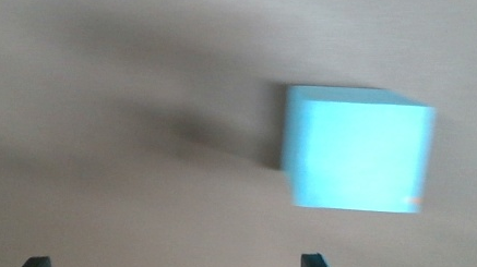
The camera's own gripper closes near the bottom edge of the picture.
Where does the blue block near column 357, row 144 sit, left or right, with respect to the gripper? right
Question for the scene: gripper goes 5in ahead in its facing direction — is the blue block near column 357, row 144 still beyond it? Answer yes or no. no
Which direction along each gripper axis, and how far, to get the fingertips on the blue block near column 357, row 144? 3.4in right, 1.4in up, 2.0in forward
